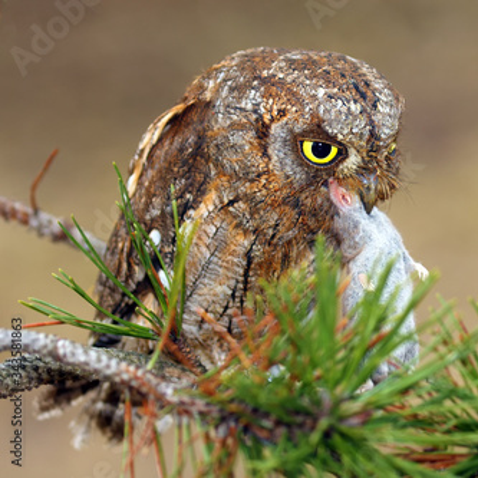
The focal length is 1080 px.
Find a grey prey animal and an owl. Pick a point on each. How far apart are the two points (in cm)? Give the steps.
Grey prey animal: pixel (371, 260), depth ~ 41.8 cm
Owl: pixel (244, 191), depth ~ 42.6 cm
Difference in the image plane ~ 5.7 cm
Depth difference = 42.6 - 41.8 = 0.8 cm
Straight-line distance = sqrt(difference in the image plane**2 + depth difference**2) = sqrt(5.7**2 + 0.8**2) = 5.8 cm
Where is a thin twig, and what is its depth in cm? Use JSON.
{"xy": [39, 178], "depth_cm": 48.5}
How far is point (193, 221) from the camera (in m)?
0.442
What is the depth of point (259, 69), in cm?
42.0
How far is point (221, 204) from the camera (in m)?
0.436
